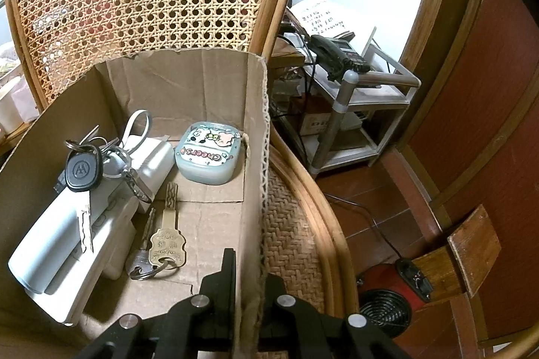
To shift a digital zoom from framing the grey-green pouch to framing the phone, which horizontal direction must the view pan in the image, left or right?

right

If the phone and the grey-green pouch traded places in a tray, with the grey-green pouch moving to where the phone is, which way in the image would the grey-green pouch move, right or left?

right

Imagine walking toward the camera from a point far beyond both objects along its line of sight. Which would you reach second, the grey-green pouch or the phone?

the grey-green pouch

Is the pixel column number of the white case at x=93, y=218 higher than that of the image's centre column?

no

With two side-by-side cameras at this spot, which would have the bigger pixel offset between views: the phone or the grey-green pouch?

the grey-green pouch

